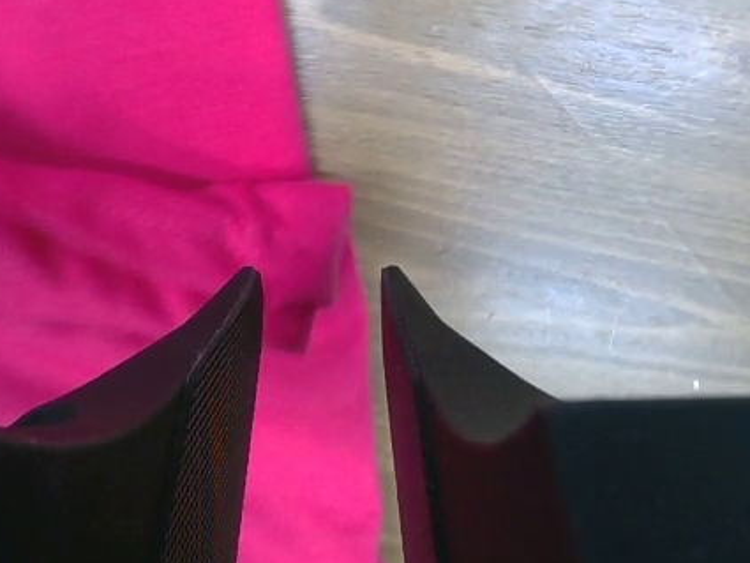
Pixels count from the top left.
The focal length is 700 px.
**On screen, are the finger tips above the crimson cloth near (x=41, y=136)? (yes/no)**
no

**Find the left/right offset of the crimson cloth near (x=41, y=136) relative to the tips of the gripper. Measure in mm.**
left by 75

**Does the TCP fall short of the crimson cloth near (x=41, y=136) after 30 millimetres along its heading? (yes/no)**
yes

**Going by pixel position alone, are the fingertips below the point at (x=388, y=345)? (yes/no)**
no

